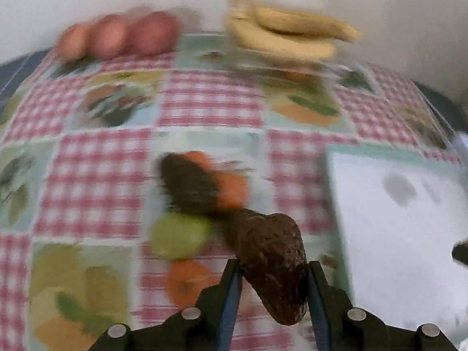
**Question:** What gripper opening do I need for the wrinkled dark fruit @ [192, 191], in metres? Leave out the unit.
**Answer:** 0.034

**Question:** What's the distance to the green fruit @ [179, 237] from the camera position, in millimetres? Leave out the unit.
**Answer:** 169

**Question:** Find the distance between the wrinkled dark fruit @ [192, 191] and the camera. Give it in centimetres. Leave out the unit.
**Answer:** 16.8

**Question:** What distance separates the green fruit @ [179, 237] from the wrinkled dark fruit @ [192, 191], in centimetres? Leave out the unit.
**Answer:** 3.4

